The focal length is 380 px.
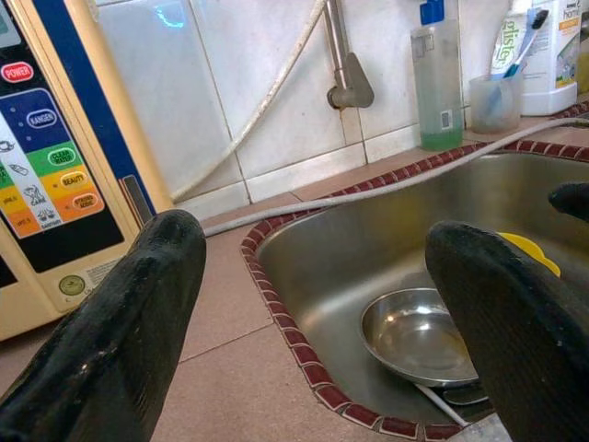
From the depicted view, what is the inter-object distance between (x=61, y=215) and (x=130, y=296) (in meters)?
0.280

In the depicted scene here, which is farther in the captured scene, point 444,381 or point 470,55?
point 470,55

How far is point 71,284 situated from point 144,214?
8.4 cm

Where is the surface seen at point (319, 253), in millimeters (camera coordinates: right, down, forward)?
(27, 45, 474)

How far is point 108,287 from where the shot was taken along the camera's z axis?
6.6 cm

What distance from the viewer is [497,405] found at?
0.075 m

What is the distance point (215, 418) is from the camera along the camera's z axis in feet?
0.713

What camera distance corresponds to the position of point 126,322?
0.061 meters

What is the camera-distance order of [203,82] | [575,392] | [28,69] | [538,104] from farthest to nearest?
1. [538,104]
2. [203,82]
3. [28,69]
4. [575,392]

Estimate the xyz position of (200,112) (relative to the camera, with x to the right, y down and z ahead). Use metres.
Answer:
(-0.126, -0.135, 0.471)

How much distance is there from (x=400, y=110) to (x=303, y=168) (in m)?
0.182

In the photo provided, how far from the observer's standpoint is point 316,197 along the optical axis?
1.646ft

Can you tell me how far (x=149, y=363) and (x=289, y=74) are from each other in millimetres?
485

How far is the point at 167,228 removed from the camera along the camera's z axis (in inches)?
3.50

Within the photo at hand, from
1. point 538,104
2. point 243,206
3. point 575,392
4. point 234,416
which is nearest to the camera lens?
point 575,392

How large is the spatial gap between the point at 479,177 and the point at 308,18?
1.055 feet

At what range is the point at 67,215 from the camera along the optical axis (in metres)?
0.295

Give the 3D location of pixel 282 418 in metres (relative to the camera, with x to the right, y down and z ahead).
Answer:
(-0.010, 0.113, 0.208)

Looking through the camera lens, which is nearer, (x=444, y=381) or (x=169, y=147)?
(x=444, y=381)

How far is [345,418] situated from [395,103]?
484 millimetres

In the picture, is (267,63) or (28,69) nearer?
(28,69)

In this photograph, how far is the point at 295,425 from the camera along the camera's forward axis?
0.202 meters

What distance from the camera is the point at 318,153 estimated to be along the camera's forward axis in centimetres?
54.6
